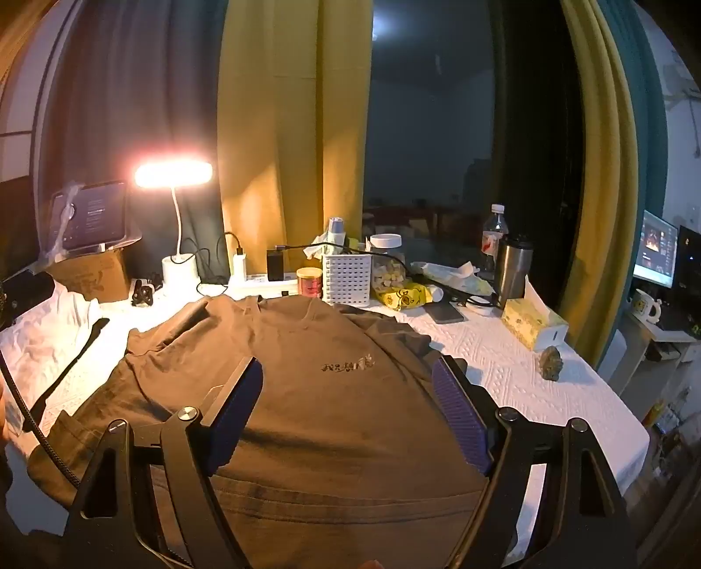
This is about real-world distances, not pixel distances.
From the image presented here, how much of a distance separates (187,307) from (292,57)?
0.56 metres

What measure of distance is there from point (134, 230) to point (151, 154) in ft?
0.57

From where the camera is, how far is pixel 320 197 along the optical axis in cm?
58.9

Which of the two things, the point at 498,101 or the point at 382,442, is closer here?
the point at 382,442

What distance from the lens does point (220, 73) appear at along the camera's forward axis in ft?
1.29

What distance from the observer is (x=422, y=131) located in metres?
0.69

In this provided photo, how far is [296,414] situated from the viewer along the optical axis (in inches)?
11.27

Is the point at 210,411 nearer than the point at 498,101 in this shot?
Yes

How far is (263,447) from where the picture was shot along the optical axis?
9.28 inches

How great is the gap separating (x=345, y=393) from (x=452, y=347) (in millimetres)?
204

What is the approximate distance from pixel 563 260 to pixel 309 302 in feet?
2.69

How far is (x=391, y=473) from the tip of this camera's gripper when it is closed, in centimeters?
17.7

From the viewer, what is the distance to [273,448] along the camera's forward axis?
0.24 meters

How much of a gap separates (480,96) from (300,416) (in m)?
1.06

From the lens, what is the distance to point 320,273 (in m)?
0.56

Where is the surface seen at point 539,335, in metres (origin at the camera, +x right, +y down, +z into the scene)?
(0.330, 0.086, 0.372)

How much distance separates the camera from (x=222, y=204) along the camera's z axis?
0.54 meters

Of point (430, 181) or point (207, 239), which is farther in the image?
point (430, 181)

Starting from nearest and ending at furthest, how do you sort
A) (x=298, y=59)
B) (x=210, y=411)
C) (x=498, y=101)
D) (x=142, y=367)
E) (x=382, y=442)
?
1. (x=210, y=411)
2. (x=382, y=442)
3. (x=142, y=367)
4. (x=298, y=59)
5. (x=498, y=101)

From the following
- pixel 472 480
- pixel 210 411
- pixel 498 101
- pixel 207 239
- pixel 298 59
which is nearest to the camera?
pixel 210 411

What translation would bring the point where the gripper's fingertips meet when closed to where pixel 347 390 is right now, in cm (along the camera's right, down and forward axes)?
(-0.1, 9.9, 20.0)

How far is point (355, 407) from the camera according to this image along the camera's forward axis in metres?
0.30

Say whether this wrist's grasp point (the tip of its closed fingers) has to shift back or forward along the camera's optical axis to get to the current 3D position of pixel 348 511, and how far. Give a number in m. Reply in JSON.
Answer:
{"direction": "forward", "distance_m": 0.045}

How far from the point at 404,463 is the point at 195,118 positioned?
0.69 metres

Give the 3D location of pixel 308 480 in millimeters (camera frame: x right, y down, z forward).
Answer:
(-37, 186, 205)

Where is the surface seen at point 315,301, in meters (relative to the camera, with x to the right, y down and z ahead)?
(-0.055, 0.029, 0.468)

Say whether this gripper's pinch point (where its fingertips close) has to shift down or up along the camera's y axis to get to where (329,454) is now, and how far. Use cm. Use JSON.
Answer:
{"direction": "down", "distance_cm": 13.7}
